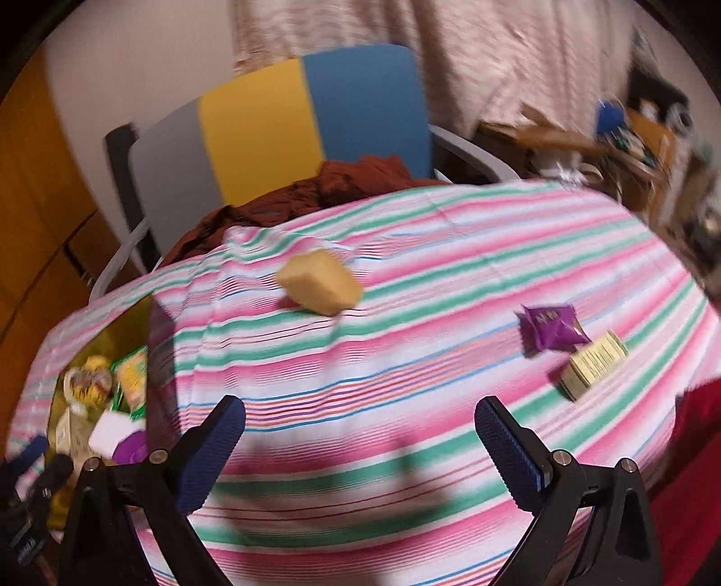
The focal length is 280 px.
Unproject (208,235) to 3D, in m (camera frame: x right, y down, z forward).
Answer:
(-0.392, -0.211, 0.626)

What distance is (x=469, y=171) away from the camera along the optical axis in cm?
83.3

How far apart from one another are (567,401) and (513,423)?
0.515 ft

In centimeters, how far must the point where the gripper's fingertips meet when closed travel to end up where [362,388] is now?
10.0

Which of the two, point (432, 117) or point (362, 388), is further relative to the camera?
point (432, 117)

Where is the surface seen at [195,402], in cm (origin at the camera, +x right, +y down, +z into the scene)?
(-16.1, 8.5, 23.1)

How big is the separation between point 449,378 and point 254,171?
883 mm

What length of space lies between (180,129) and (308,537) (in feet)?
3.68

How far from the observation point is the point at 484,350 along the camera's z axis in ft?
0.75

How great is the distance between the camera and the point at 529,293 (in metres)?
0.26

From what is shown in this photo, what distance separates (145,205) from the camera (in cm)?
78.5

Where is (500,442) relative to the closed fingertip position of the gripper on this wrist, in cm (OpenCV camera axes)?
(4.9, 0.8, -4.7)

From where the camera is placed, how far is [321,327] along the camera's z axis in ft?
0.91

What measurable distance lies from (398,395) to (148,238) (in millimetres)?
1206

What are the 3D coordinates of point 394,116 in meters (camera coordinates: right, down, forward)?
(0.114, -0.646, 0.728)

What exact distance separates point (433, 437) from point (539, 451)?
0.13 meters

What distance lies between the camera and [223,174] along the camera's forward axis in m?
0.77

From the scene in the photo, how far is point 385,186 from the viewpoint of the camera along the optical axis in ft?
1.41

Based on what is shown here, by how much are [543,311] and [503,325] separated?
43 mm

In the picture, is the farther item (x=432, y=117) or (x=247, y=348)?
(x=432, y=117)

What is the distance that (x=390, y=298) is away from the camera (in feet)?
0.95

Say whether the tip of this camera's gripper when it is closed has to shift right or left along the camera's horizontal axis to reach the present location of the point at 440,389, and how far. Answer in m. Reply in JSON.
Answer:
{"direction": "right", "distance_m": 0.064}

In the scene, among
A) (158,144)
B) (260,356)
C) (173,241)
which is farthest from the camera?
(173,241)

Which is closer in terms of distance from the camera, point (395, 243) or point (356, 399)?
point (356, 399)

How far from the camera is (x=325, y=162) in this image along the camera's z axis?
695 millimetres

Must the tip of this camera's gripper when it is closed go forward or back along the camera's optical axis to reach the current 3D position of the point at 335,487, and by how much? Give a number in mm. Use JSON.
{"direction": "forward", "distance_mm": 44}

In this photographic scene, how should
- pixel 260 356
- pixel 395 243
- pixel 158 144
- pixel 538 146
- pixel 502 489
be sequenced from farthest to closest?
1. pixel 158 144
2. pixel 538 146
3. pixel 395 243
4. pixel 260 356
5. pixel 502 489
